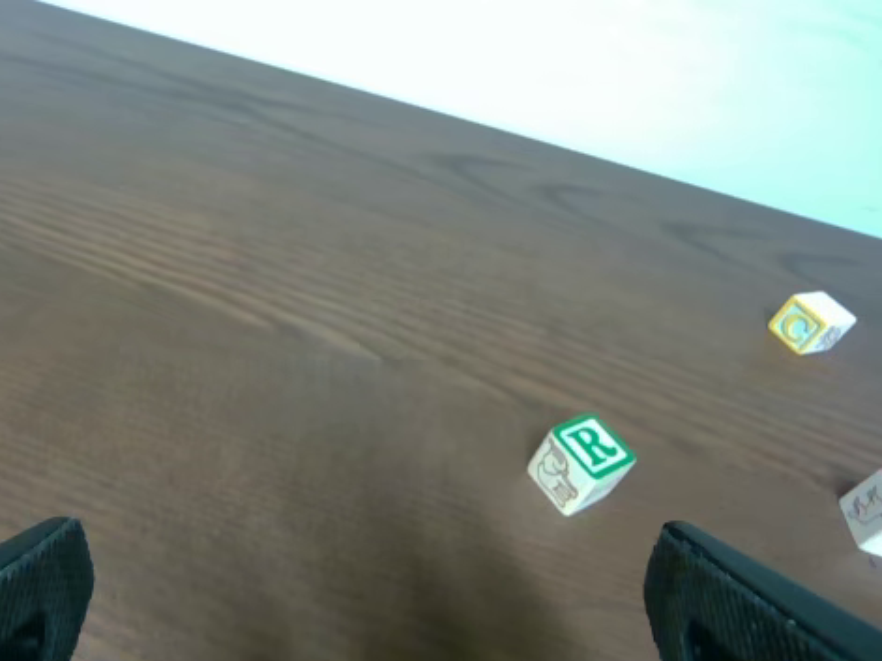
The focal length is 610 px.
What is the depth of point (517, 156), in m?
0.55
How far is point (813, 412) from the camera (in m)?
0.36
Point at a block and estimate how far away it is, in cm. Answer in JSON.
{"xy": [581, 461], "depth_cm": 26.5}
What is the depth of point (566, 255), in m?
0.44
